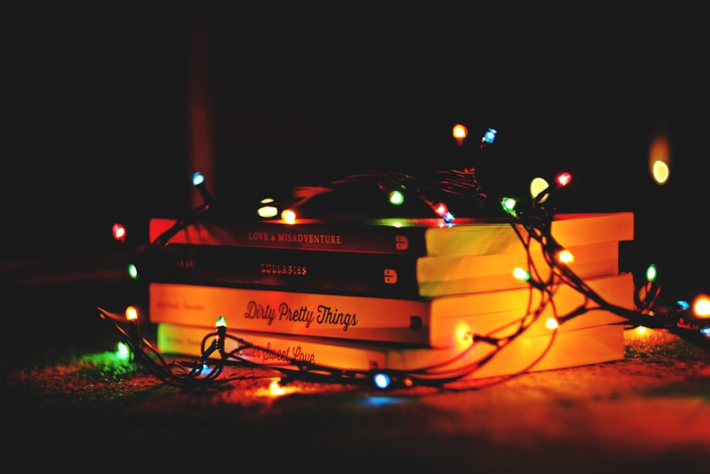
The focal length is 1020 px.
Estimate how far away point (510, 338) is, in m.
0.467
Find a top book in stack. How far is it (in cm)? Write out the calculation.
Pixel: (397, 233)
Endpoints: (149, 233), (632, 233)
Apparent size = 632 - 149 = 483 px
Physical size ≈ 23.3 cm
Depth = focal length × physical size / apparent size = 1020 × 23.3 / 483 = 49.2 cm
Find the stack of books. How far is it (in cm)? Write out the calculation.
Pixel: (392, 293)
Endpoints: (151, 286), (630, 300)
Apparent size = √((630 - 151)² + (300 - 286)²) = 479 px
Physical size ≈ 23.1 cm
Depth = focal length × physical size / apparent size = 1020 × 23.1 / 479 = 49.2 cm
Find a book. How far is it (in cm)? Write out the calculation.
Pixel: (386, 312)
Endpoints: (148, 312), (631, 305)
Apparent size = √((631 - 148)² + (312 - 305)²) = 483 px
Physical size ≈ 23.2 cm
Depth = focal length × physical size / apparent size = 1020 × 23.2 / 483 = 49.0 cm
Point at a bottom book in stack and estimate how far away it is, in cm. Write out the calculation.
Pixel: (405, 354)
Endpoints: (160, 347), (622, 354)
Apparent size = √((622 - 160)² + (354 - 347)²) = 462 px
Physical size ≈ 22.2 cm
Depth = focal length × physical size / apparent size = 1020 × 22.2 / 462 = 49.0 cm
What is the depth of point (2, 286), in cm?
70.9
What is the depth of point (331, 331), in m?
0.489
